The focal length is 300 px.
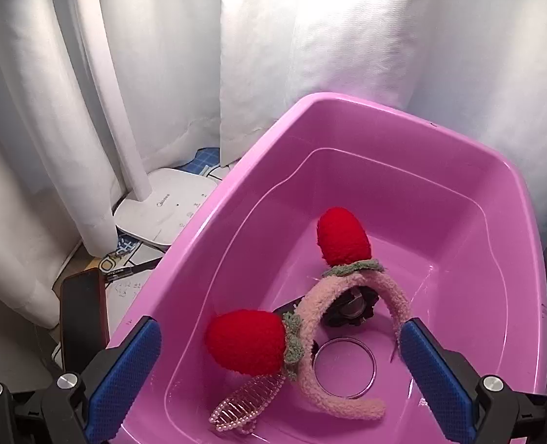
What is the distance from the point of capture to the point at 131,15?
255 millimetres

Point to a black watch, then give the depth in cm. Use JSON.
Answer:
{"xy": [352, 307], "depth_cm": 29.2}

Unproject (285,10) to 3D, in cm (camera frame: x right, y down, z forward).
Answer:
(1.3, -26.1, 30.0)

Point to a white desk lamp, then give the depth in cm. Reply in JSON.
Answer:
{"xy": [164, 212], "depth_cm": 42.1}

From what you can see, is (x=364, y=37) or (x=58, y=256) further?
(x=58, y=256)

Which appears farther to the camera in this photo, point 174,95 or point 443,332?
point 174,95

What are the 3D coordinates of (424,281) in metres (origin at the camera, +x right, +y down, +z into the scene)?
(0.203, 0.078, 0.361)

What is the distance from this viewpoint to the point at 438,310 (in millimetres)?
317

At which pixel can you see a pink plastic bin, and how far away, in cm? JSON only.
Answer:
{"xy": [520, 222], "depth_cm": 19.9}

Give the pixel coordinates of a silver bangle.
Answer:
(344, 368)

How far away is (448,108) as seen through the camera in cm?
30.5

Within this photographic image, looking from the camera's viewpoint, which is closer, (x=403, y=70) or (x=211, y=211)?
(x=211, y=211)

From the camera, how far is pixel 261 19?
0.32 metres

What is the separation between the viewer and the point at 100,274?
0.36 metres

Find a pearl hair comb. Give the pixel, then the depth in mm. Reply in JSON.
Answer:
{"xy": [242, 402], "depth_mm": 228}

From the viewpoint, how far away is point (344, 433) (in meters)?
0.25

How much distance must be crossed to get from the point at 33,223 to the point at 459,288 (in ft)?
1.78

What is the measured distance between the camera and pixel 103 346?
0.30m

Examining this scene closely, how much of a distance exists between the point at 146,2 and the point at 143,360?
36.7 centimetres

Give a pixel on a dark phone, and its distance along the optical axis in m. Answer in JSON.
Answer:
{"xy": [84, 314], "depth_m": 0.323}

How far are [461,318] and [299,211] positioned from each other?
0.23 m

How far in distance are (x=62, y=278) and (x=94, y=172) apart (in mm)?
182

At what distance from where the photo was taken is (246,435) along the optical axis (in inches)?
9.67
